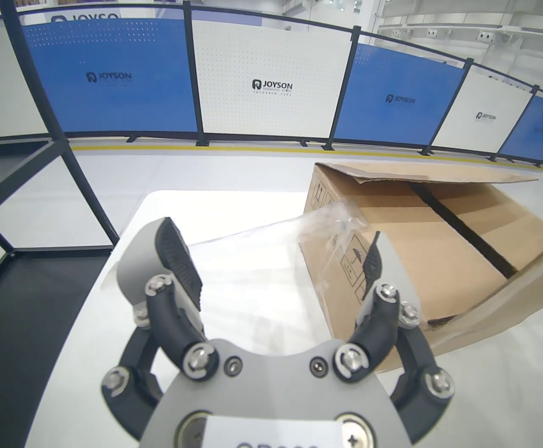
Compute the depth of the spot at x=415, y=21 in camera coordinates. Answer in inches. Looks like 103.0 in.
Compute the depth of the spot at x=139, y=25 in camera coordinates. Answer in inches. Looks like 59.2 in.
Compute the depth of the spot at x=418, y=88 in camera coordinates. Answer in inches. Looks like 85.5 in.
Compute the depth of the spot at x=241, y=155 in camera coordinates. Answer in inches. Looks like 82.9 in.
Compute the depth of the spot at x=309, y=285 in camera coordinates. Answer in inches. Looks like 13.0 in.
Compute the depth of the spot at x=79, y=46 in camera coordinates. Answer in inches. Looks like 59.0 in.
